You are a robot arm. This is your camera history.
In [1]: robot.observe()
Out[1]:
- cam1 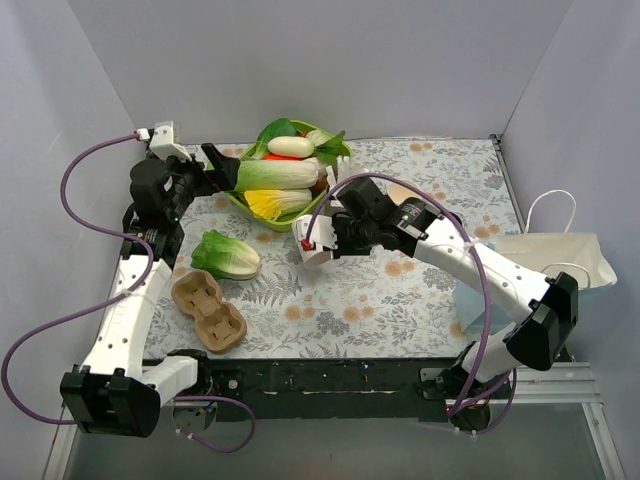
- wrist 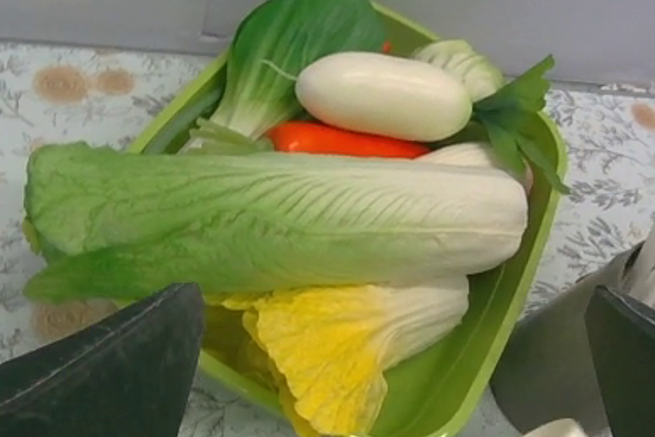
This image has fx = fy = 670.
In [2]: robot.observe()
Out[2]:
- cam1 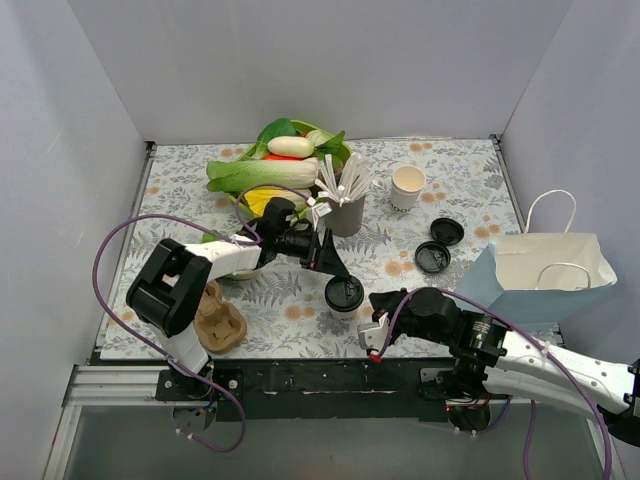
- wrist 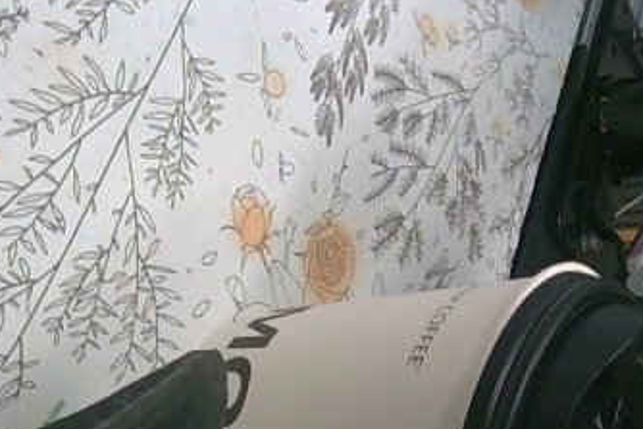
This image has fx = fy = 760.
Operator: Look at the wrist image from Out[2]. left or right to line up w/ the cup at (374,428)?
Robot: Left.
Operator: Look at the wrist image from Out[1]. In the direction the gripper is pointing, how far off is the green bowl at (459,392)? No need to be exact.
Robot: Approx. 4 inches.
